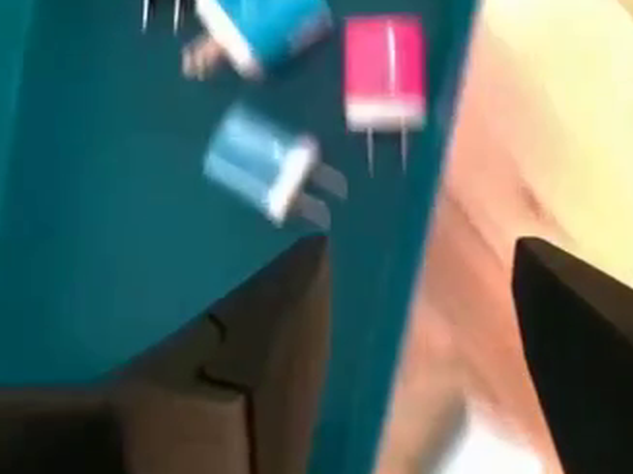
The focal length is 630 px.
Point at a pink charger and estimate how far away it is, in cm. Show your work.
Position in the image: (388, 101)
Endpoints: (345, 94), (424, 94)
Apparent size = 424 - 345 = 79 px
Actual size ~ 2.8 cm
Distance = focal length * actual size / apparent size = 630 * 2.8 / 79 = 22.3 cm
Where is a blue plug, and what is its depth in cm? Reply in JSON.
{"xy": [262, 8], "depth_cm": 21.7}
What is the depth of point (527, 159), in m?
0.248
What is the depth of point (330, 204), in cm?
25.3
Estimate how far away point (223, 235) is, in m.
0.258
